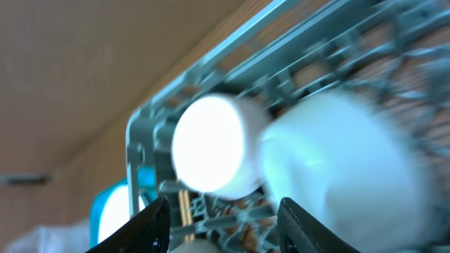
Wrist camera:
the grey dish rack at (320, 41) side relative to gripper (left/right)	right
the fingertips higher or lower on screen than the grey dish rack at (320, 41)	lower
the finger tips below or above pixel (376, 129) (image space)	below
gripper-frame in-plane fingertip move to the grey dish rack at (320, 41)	right by 4 in, then up by 2 in
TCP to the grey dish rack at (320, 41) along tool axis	7 in
